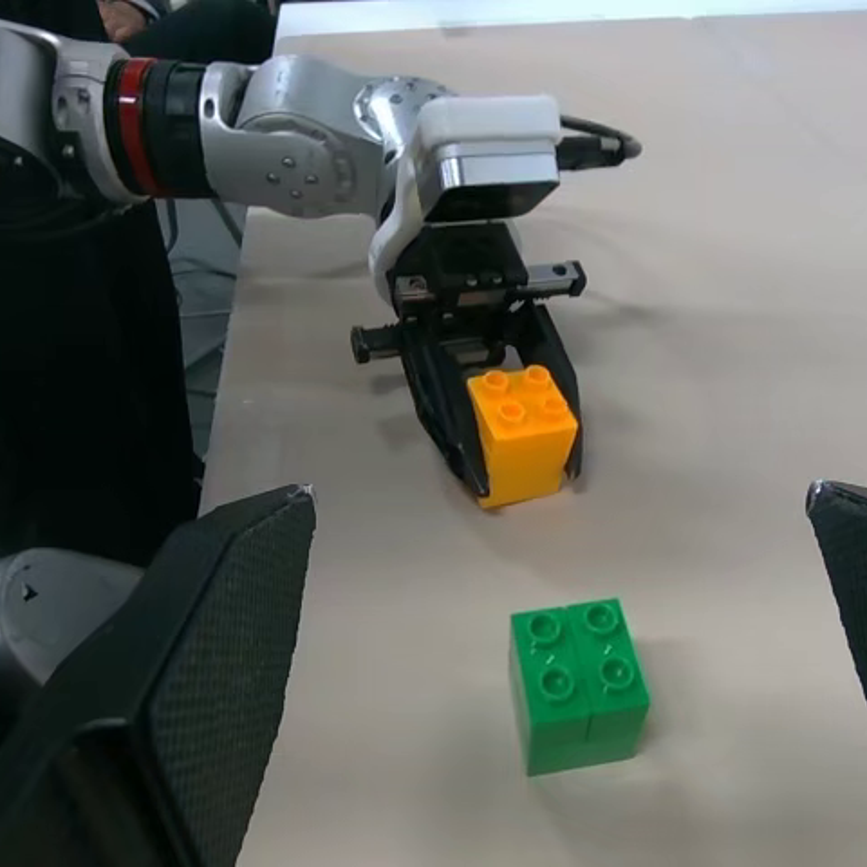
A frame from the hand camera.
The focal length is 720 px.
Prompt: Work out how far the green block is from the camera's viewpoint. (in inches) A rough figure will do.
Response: 7

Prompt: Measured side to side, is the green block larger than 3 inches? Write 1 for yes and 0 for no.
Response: 0

